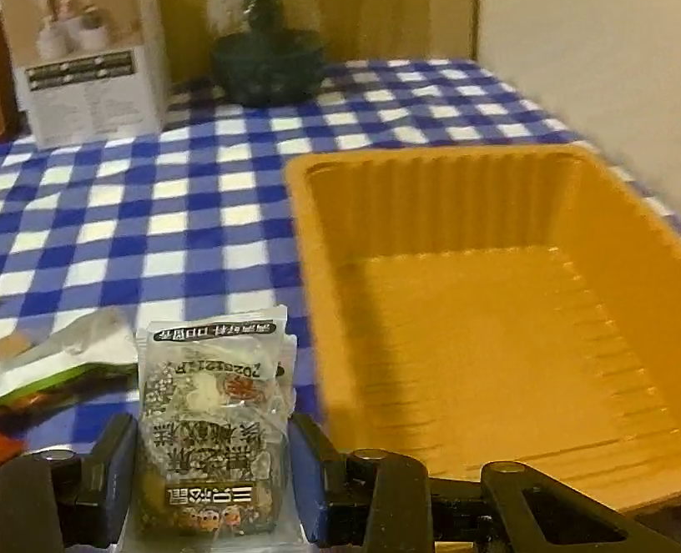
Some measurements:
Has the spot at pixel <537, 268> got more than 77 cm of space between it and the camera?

no

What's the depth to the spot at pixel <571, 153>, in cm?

40.2

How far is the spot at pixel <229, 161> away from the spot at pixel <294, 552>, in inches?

17.7

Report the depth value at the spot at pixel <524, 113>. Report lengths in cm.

62.6

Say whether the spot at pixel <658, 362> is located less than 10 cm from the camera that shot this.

no

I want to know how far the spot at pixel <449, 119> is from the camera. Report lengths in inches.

24.0

